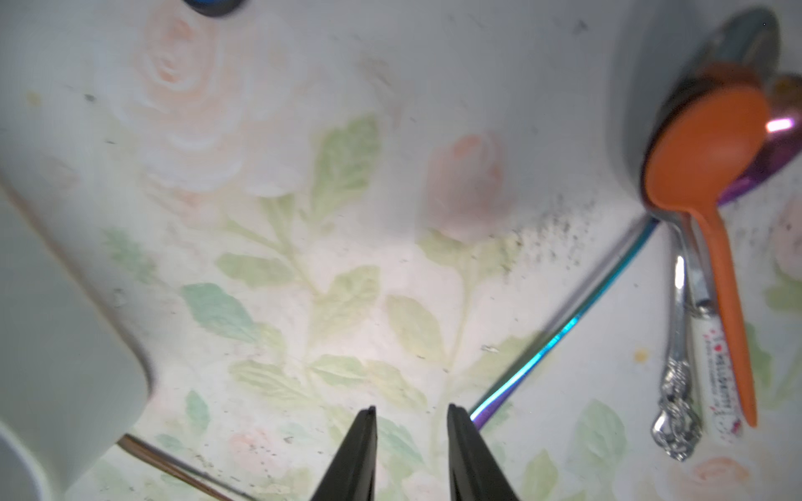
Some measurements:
To get the orange spoon at (702, 142) over to the iridescent spoon at (564, 330), would it have to go right or left in the image? left
Which way — right or left — should the gripper move to back off from the ornate silver spoon at (677, 390)? left
Vertically in the image, from the orange spoon at (702, 142) to the ornate silver spoon at (677, 390): up or down? down
The iridescent spoon at (564, 330) stays where it is. Does the orange spoon at (702, 142) need to move up or down in the image to get there? down
Seen from the camera, does the orange spoon at (702, 142) appear farther or closer than the iridescent spoon at (564, 330)? closer
